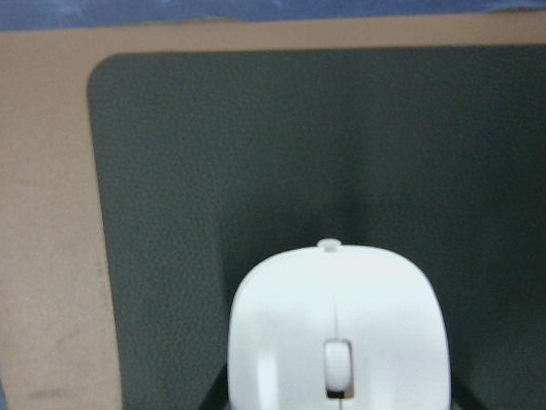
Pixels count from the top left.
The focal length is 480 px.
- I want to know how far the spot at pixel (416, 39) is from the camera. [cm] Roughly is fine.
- 14 centimeters
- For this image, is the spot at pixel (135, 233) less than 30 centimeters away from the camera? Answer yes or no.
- Yes
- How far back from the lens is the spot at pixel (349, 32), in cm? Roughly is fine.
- 14 centimeters
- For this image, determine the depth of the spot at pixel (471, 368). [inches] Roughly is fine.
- 6 inches
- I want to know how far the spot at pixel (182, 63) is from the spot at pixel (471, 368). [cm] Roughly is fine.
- 14 centimeters
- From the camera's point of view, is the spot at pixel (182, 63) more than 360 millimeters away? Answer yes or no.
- No
